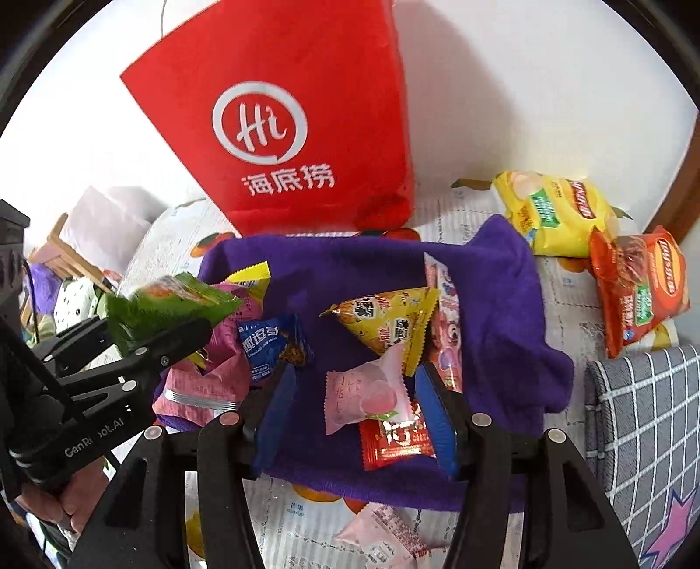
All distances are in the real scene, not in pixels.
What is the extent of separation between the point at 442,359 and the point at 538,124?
0.990 feet

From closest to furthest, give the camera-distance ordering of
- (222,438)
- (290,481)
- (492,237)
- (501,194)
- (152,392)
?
(222,438), (152,392), (290,481), (492,237), (501,194)

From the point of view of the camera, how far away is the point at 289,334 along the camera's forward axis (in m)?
0.225

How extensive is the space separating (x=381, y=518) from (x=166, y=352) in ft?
0.584

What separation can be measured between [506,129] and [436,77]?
0.107m

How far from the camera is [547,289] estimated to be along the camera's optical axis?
22.4 cm

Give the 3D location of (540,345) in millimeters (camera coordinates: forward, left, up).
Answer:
(165, -139, -36)

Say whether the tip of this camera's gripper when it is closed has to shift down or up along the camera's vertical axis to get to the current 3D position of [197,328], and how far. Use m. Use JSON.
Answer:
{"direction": "up", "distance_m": 0.020}

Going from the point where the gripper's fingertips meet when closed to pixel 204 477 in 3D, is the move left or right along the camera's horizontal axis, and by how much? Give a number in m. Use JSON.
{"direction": "left", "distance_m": 0.039}

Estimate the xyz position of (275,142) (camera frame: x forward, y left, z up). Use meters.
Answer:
(0.189, 0.066, 0.129)

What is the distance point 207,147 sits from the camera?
0.635 ft

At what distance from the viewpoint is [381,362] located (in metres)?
0.183

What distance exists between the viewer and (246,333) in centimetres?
21.0

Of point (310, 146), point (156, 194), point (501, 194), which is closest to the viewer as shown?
point (310, 146)

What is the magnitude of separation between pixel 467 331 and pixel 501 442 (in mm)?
157

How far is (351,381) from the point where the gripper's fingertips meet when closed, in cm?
6.5

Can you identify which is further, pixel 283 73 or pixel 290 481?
pixel 290 481

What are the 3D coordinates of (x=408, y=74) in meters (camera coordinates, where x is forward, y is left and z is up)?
(0.211, -0.057, 0.241)

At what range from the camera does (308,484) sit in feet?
0.494

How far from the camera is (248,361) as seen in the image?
0.693 feet

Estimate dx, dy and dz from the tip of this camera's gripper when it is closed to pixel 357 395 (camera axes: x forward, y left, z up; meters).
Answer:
(0.049, 0.000, -0.031)

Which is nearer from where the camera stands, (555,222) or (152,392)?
(152,392)

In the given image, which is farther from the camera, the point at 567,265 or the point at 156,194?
the point at 156,194

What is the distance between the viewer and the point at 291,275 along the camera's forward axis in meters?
0.274

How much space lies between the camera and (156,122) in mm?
158

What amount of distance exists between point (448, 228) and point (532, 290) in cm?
12.8

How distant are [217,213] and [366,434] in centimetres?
38.9
